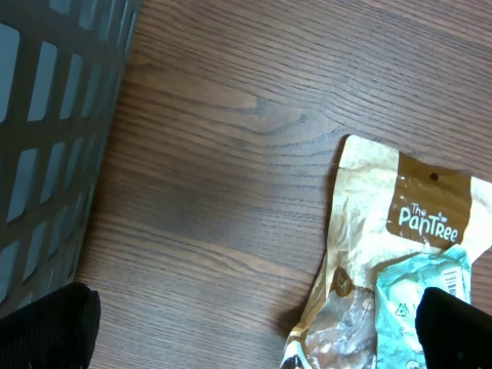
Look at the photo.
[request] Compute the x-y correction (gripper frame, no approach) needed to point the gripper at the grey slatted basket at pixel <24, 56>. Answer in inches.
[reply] Move 3.0 inches to the left and 2.5 inches up.
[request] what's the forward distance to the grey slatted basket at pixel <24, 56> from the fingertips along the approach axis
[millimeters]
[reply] Around 46 millimeters forward.
